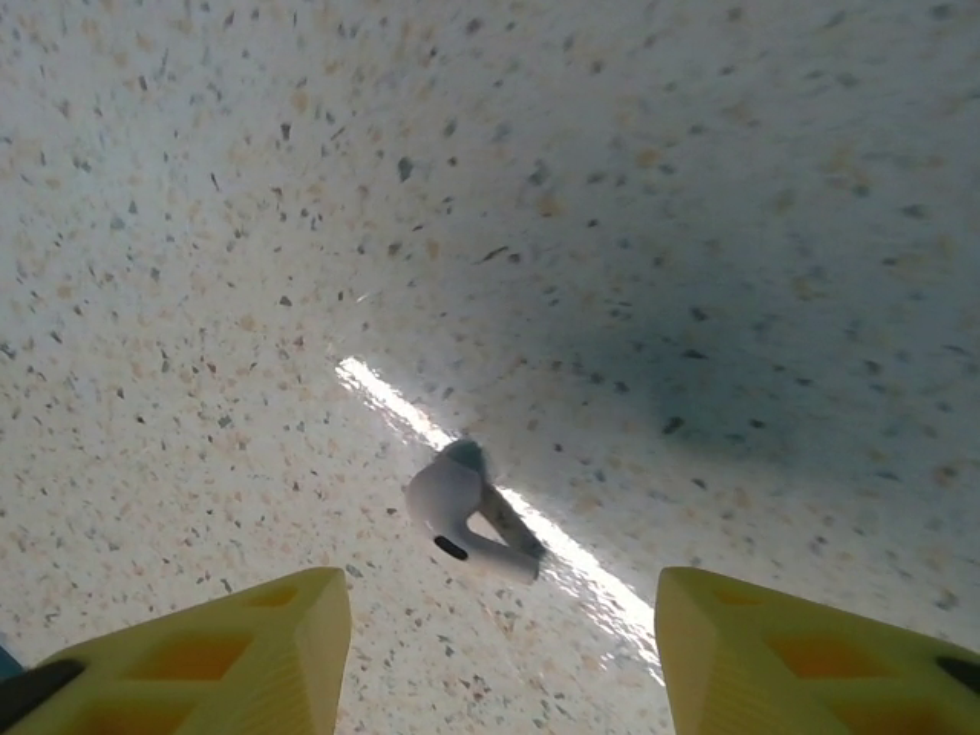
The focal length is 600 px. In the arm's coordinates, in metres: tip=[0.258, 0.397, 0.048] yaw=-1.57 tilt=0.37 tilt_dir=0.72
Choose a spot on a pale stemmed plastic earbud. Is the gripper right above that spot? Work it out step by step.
Pale stemmed plastic earbud: at (457, 510)
Going straight down, the gripper lands at: (541, 508)
Error right in the picture ≈ -0.015 m
Error up in the picture ≈ 0.002 m
Picture right, in the arm's axes = (cos(yaw), sin(yaw)) = (cos(-1.57), sin(-1.57)) = (0.001, -1.000)
Picture up, in the arm's axes = (-sin(yaw), cos(yaw)) = (1.000, 0.001)
Move = error right * picture right + error up * picture up = -0.015 * (0.001, -1.000) + 0.002 * (1.000, 0.001) = (0.002, 0.015) m
Goal = tip + move = (0.258, 0.397) + (0.002, 0.015) = (0.260, 0.412) m
Length of the move = sqrt(0.002^2 + 0.015^2) = 0.015 m
Lined up (within 0.02 m)? 0.015 < 0.02, so yes
